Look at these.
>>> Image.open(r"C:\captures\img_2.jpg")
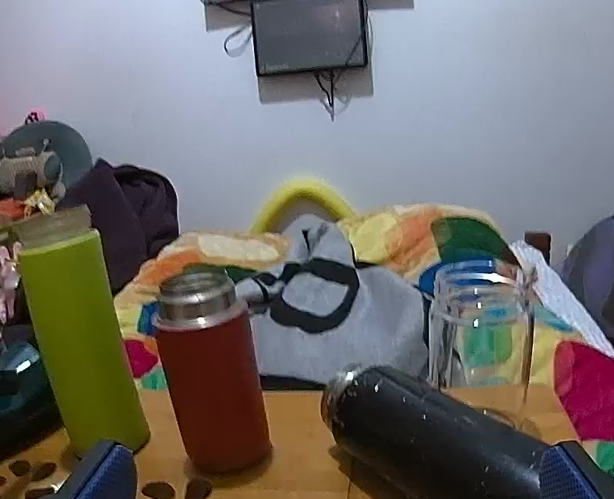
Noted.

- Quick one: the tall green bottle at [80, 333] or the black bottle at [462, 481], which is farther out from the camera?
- the tall green bottle
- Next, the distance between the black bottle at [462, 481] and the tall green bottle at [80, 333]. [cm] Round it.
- 25 cm
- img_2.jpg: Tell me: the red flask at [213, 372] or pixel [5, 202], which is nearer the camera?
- the red flask at [213, 372]
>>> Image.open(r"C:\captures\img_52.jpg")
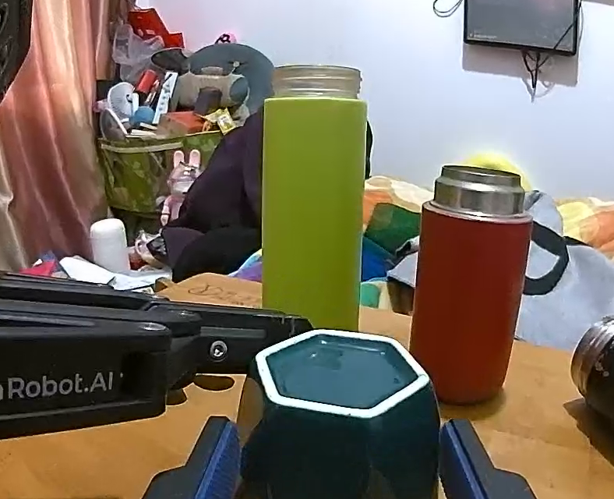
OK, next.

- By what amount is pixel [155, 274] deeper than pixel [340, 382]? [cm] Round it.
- 92 cm
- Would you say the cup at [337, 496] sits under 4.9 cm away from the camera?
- no
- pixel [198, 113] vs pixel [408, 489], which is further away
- pixel [198, 113]
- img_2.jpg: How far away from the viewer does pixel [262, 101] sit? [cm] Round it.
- 177 cm
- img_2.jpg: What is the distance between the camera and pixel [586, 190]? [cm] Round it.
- 168 cm
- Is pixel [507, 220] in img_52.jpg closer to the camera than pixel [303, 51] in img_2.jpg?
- yes
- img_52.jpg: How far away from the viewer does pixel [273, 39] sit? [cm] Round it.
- 195 cm
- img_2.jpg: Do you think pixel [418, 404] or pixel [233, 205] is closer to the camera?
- pixel [418, 404]
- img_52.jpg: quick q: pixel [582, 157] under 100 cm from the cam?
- no
